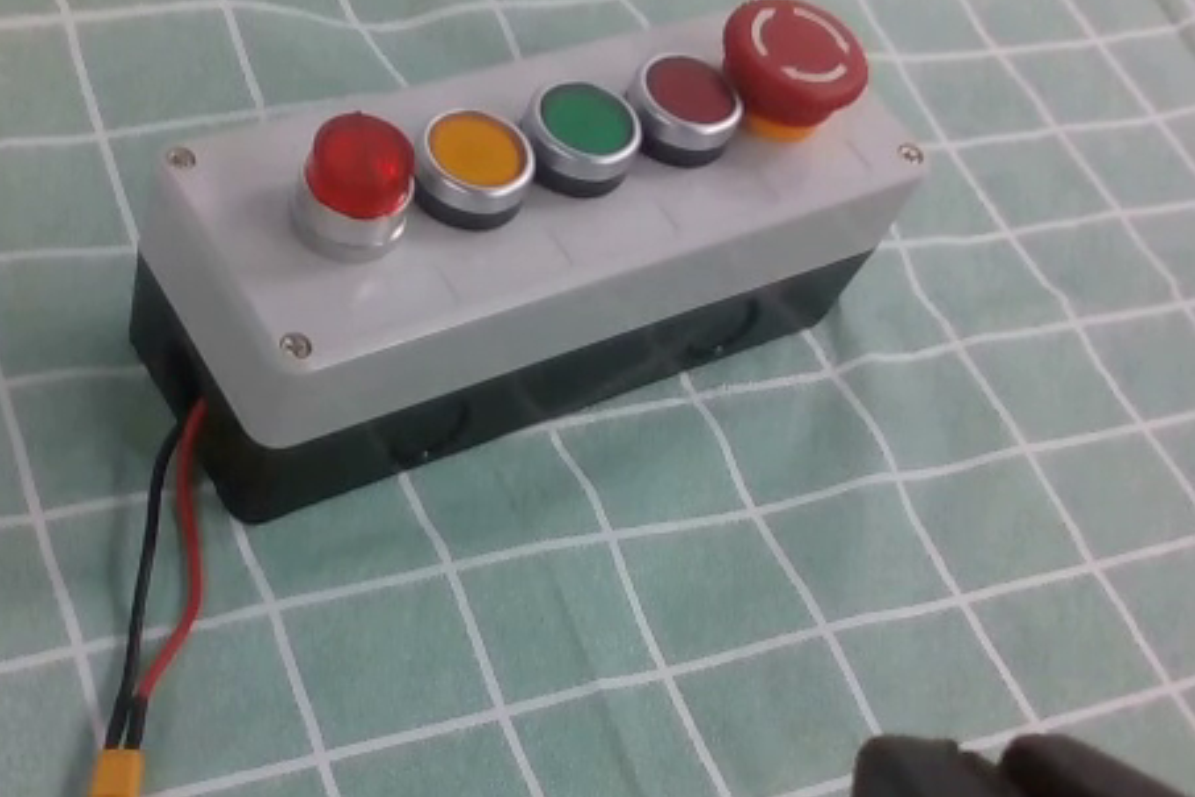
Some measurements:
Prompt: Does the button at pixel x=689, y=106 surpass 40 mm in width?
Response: no

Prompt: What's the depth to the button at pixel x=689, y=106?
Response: 402 mm

